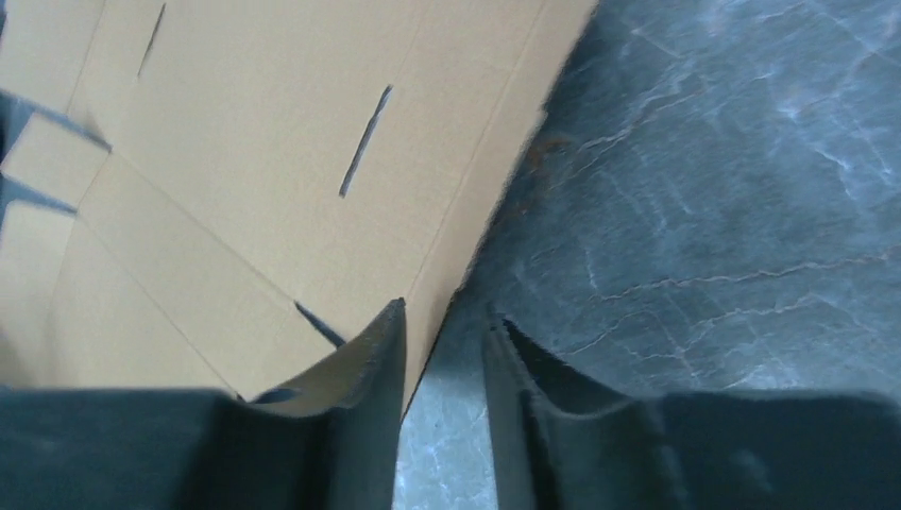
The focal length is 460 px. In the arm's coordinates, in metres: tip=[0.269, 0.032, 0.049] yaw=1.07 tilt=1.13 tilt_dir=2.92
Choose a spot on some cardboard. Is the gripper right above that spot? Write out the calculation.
Cardboard: at (317, 124)
Spot straight below the gripper: (496, 313)
Error right in the picture ≈ -0.104 m
Error up in the picture ≈ 0.104 m
Picture right, in the arm's axes = (cos(yaw), sin(yaw)) = (cos(1.07), sin(1.07)) = (0.480, 0.877)
Picture up, in the arm's axes = (-sin(yaw), cos(yaw)) = (-0.877, 0.480)
Move = error right × picture right + error up × picture up = -0.104 × (0.480, 0.877) + 0.104 × (-0.877, 0.480) = (-0.141, -0.041) m
New position = tip + move = (0.269, 0.032) + (-0.141, -0.041) = (0.128, -0.009) m
Length of the move = √((-0.141)² + (-0.041)²) = 0.147 m
Lined up (within 0.02 m)? 0.147 ≥ 0.02, so no
